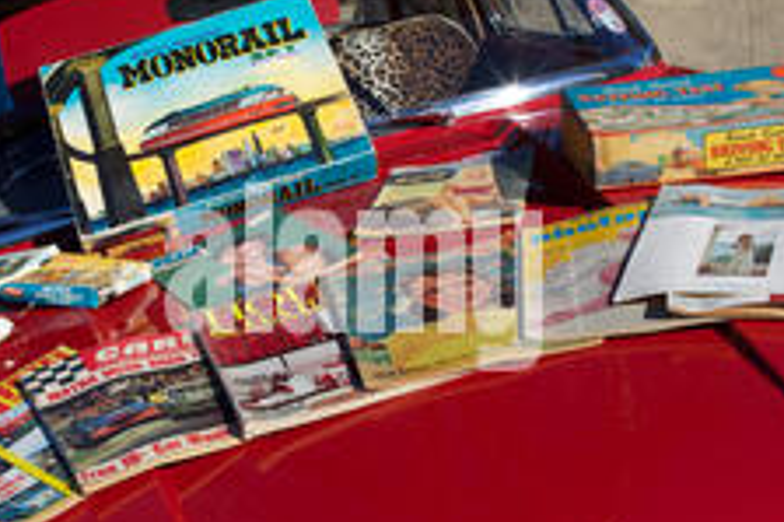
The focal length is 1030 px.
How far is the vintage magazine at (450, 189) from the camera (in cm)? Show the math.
Edge pixels: (377, 191), (529, 182)
Actual size ≈ 25.8 cm
Size in pixels = sqrt((529 - 377)^2 + (191 - 182)^2) = 152 px
Distance from the camera = focal length * actual size / size in pixels = 1030 * 25.8 / 152 = 174.8 cm
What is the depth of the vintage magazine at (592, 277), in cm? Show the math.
Edge pixels: (544, 349), (698, 320)
Actual size ≈ 22.2 cm
Size in pixels = sqrt((698 - 544)^2 + (349 - 320)^2) = 157 px
Distance from the camera = focal length * actual size / size in pixels = 1030 * 22.2 / 157 = 145.6 cm
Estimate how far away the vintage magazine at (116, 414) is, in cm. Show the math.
Edge pixels: (43, 431), (215, 373)
Actual size ≈ 24.9 cm
Size in pixels = sqrt((215 - 43)^2 + (431 - 373)^2) = 182 px
Distance from the camera = focal length * actual size / size in pixels = 1030 * 24.9 / 182 = 140.9 cm
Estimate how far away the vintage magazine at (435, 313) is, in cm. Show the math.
Edge pixels: (400, 213), (400, 392)
Actual size ≈ 24.9 cm
Size in pixels = 392 - 213 = 179 px
Distance from the camera = focal length * actual size / size in pixels = 1030 * 24.9 / 179 = 143.3 cm
